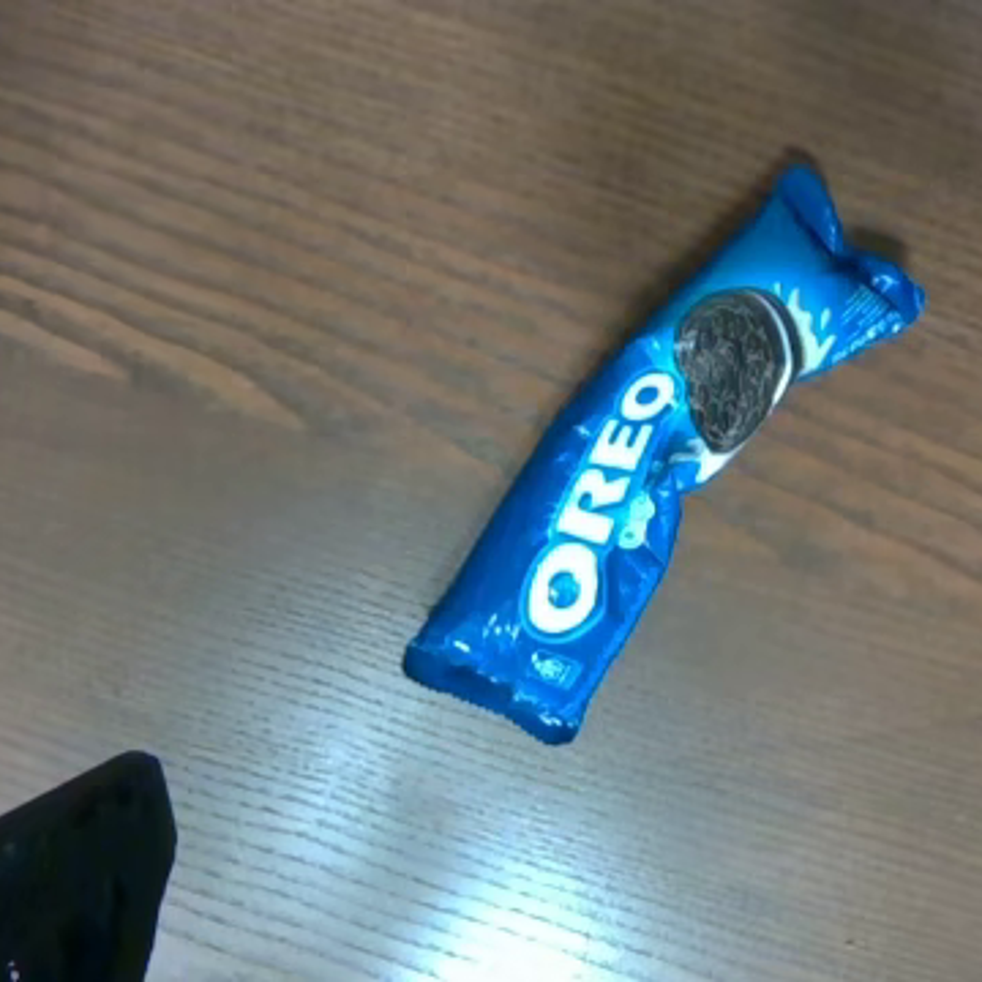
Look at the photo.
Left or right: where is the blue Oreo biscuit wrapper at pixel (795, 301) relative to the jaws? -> Right, I think.
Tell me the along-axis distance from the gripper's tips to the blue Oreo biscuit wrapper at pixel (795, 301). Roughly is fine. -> Approximately 19 cm.
